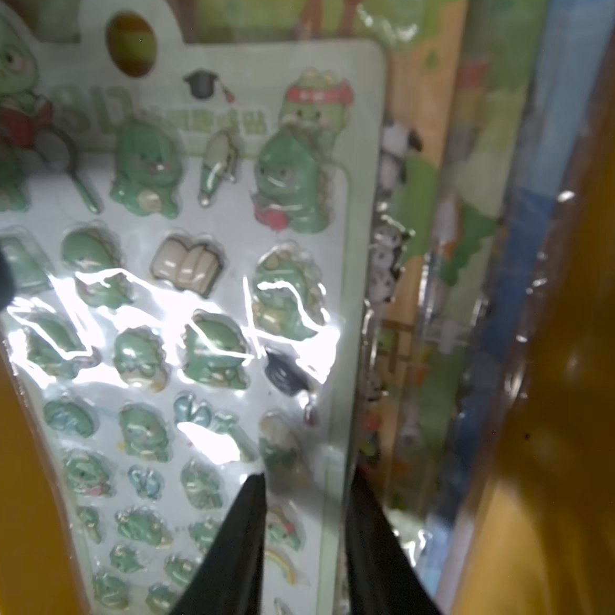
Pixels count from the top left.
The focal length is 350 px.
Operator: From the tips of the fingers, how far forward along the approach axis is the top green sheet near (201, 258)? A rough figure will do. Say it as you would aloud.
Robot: One centimetre
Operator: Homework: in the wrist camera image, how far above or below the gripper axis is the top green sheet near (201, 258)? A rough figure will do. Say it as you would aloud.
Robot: Six centimetres up
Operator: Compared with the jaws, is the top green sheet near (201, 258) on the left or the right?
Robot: Left
